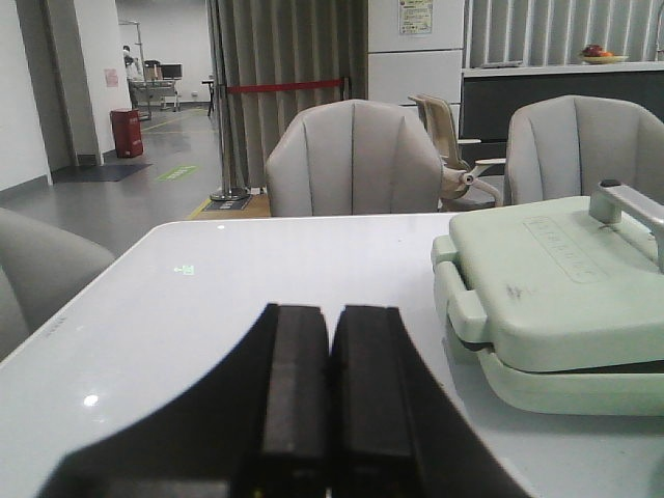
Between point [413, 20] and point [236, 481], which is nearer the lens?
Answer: point [236, 481]
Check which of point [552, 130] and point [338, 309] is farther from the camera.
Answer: point [552, 130]
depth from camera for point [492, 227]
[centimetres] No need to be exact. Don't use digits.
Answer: fifty-one centimetres
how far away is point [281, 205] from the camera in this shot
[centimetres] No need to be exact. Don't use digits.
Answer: one hundred forty-one centimetres
